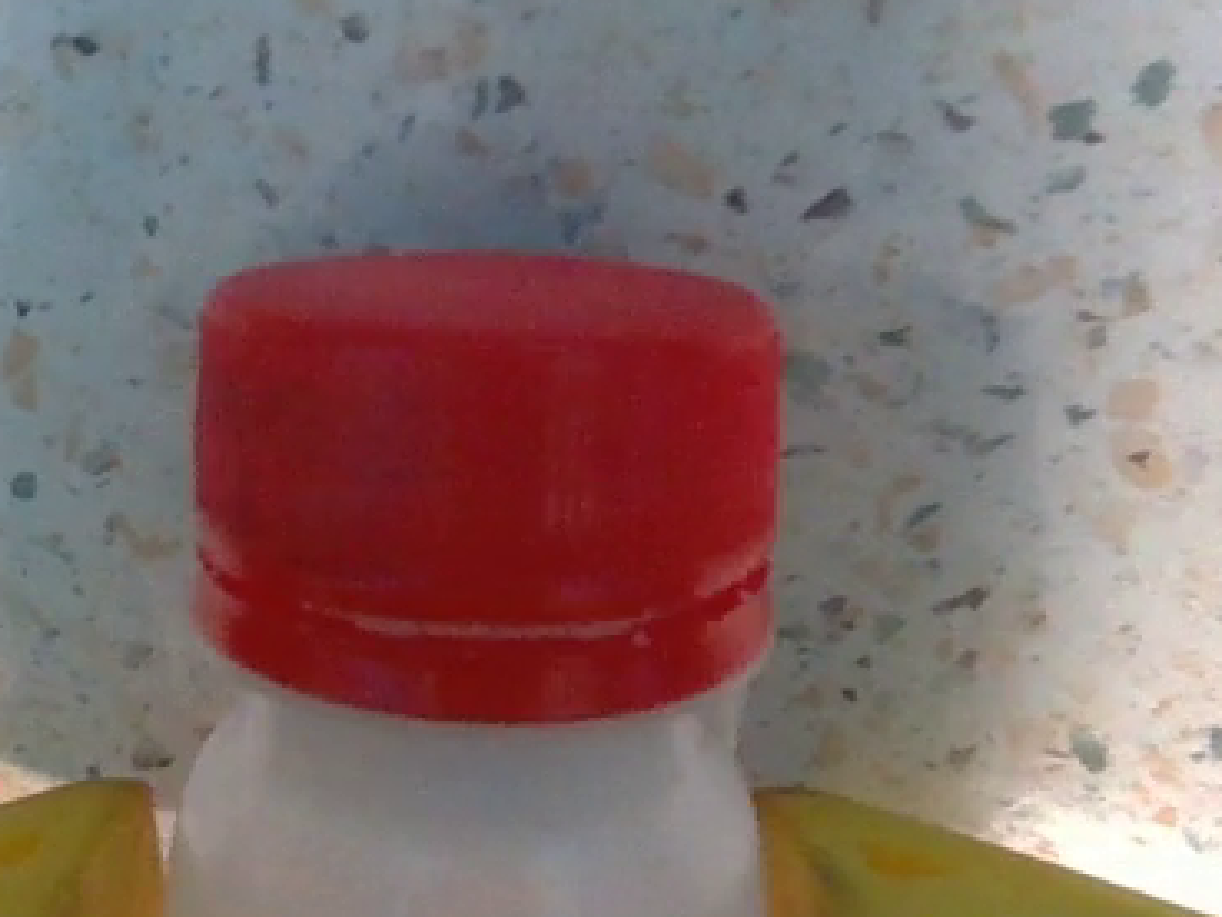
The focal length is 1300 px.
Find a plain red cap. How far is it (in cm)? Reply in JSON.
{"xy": [479, 483], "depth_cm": 6.7}
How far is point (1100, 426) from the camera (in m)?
0.081
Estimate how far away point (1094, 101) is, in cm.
7.5
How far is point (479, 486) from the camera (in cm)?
6.7
